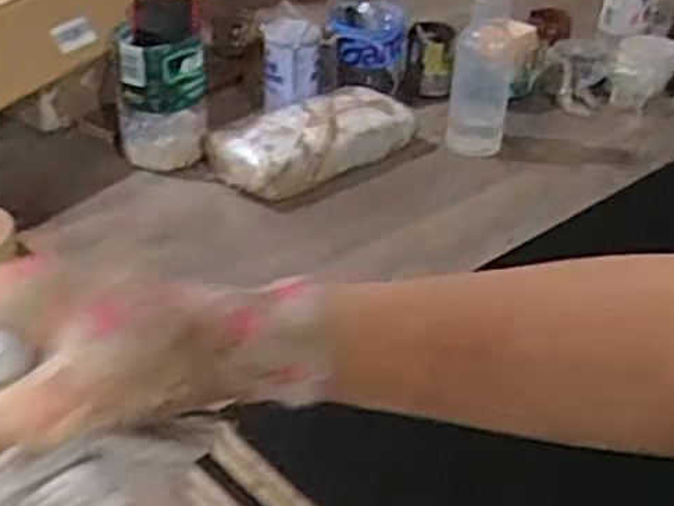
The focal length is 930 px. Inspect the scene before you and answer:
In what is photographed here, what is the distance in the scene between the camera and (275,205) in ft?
3.524

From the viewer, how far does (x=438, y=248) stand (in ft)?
3.455

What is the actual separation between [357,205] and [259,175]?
122 millimetres

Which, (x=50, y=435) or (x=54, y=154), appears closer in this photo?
(x=50, y=435)

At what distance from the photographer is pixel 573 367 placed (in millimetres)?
366

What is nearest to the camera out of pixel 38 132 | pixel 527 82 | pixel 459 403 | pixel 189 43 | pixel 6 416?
pixel 6 416

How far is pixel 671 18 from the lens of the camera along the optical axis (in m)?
1.610

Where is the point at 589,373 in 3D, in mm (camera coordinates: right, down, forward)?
(96, 46, 366)

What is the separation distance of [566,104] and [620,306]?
39.60 inches

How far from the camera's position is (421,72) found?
4.423 ft

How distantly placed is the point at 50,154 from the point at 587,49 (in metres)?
0.778

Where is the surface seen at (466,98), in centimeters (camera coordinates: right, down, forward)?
(16.5, -20.0, 121.6)

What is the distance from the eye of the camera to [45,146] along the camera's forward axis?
1.184 metres

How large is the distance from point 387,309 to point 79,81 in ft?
2.985

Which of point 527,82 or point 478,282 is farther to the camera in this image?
point 527,82

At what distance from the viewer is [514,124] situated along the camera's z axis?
1.260 meters

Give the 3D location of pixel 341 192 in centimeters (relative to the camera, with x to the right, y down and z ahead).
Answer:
(0.4, -7.0, 108.7)

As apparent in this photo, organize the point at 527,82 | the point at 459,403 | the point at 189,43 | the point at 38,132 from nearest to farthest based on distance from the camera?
the point at 459,403 → the point at 189,43 → the point at 38,132 → the point at 527,82

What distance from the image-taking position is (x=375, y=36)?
130.7 centimetres

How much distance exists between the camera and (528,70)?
1.302 metres

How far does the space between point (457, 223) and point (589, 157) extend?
0.239 meters

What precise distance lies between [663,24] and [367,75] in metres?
0.596

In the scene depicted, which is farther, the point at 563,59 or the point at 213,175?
the point at 563,59
